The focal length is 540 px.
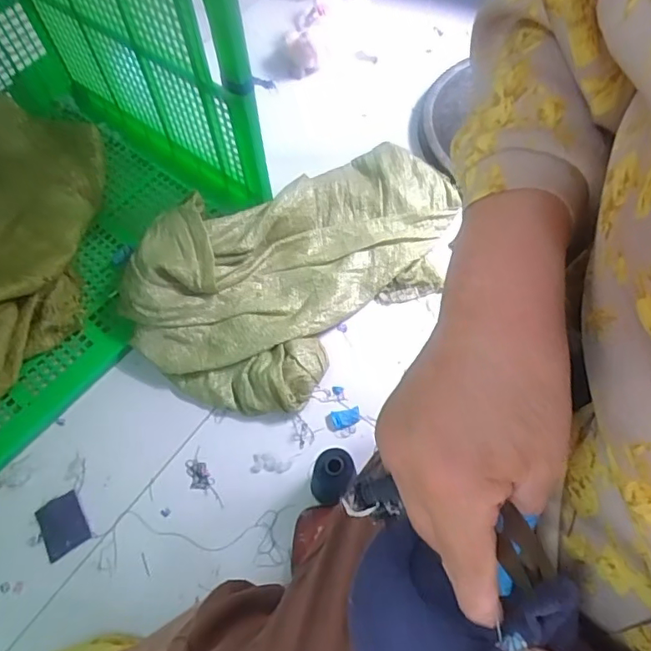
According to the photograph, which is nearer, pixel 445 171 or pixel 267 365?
pixel 267 365

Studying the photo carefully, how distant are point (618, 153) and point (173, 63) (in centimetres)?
74.7

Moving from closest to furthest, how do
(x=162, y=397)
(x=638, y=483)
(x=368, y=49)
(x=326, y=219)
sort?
(x=638, y=483) → (x=162, y=397) → (x=326, y=219) → (x=368, y=49)

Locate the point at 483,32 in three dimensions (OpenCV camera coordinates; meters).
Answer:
(0.094, -0.174, 0.322)

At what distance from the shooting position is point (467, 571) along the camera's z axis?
21.2 cm

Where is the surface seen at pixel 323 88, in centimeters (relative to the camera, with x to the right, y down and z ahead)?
(-0.5, -52.4, 120.1)

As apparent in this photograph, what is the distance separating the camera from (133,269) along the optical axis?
32.98 inches

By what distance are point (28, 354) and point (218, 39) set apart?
0.552 meters

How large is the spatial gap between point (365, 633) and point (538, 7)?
317 mm

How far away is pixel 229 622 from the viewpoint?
1.324 ft

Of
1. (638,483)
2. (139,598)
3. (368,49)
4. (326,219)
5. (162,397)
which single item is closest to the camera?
(638,483)

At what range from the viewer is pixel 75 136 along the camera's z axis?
0.980 meters

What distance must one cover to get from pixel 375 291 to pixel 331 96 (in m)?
0.557

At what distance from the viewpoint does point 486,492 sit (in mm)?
200

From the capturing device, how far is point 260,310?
0.875 m

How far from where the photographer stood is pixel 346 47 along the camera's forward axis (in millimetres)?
1192

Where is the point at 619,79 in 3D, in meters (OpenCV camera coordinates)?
(0.133, -0.111, 0.245)

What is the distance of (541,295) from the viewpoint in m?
0.220

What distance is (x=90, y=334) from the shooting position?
2.875ft

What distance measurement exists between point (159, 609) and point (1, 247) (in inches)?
23.51

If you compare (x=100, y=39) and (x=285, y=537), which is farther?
(x=100, y=39)

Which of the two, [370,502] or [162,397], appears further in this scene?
[162,397]

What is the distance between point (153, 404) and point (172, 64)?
0.519 m
